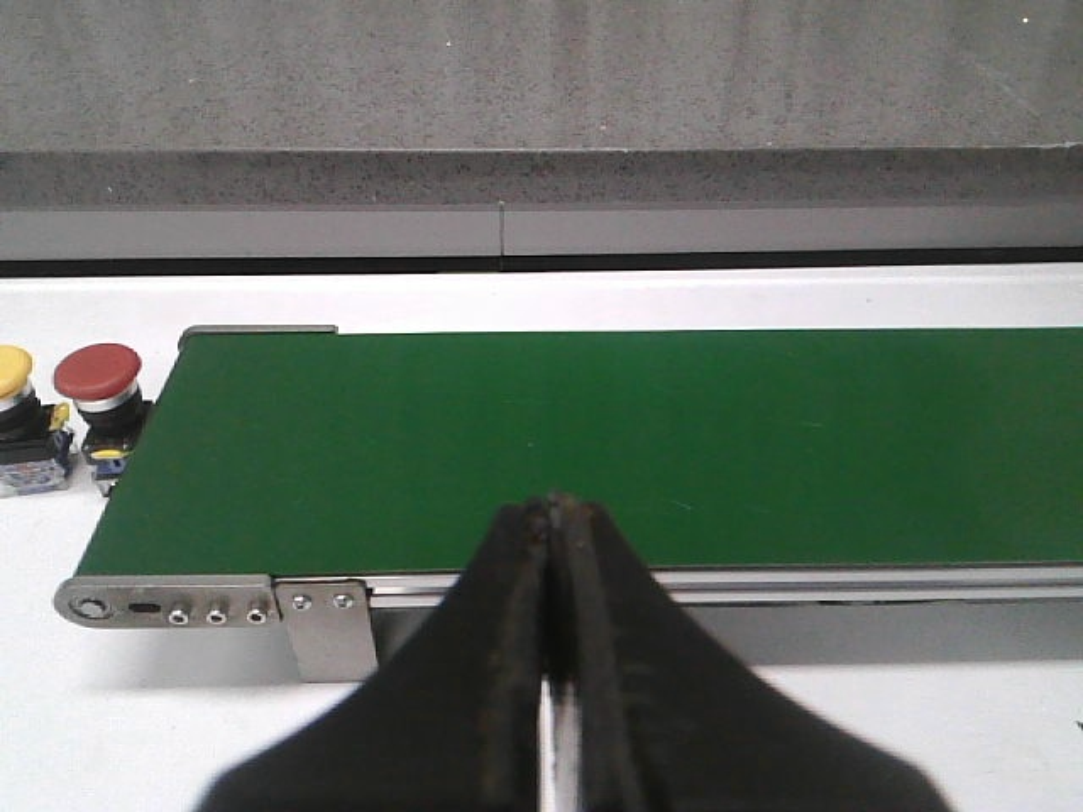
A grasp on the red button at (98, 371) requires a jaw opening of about 37 mm.
